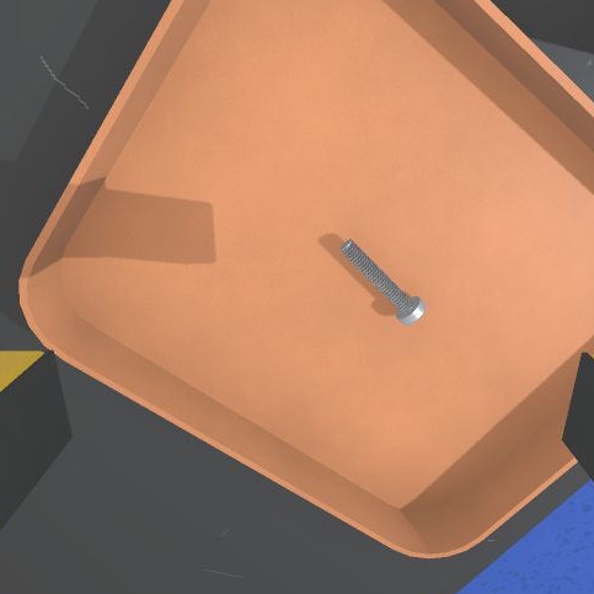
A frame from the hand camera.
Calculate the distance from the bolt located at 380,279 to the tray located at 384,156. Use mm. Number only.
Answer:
43
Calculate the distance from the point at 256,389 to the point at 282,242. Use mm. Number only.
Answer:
64
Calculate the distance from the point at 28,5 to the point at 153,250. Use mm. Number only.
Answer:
84
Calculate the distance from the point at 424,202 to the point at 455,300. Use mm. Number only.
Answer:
41
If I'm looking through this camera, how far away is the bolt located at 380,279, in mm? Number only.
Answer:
165
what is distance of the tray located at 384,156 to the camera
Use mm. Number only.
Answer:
156
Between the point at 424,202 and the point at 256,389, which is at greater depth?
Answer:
point at 256,389
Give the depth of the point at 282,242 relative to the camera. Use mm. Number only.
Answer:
168
